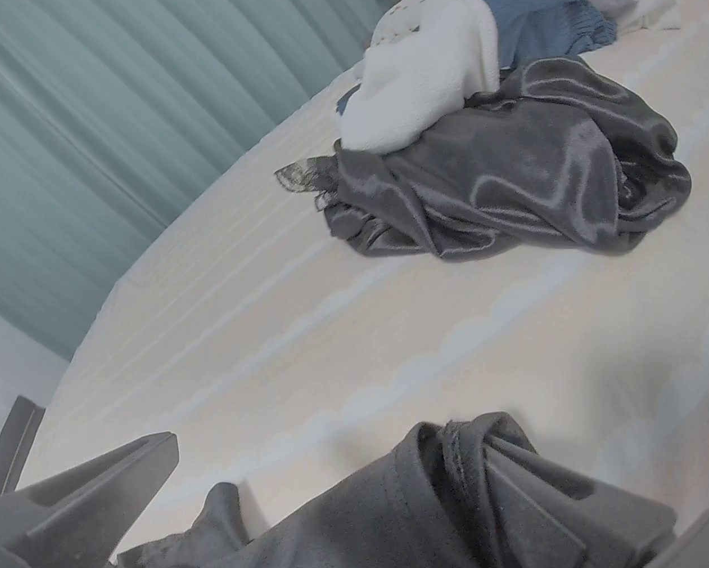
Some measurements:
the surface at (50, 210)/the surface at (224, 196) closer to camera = The surface at (224, 196)
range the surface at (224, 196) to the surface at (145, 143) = 34.3 in
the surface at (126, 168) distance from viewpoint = 43.8 in
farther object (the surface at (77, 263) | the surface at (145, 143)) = The surface at (77, 263)
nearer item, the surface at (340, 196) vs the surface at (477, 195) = The surface at (477, 195)
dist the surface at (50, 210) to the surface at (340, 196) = 73.9 in
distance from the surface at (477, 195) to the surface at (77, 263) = 80.6 in
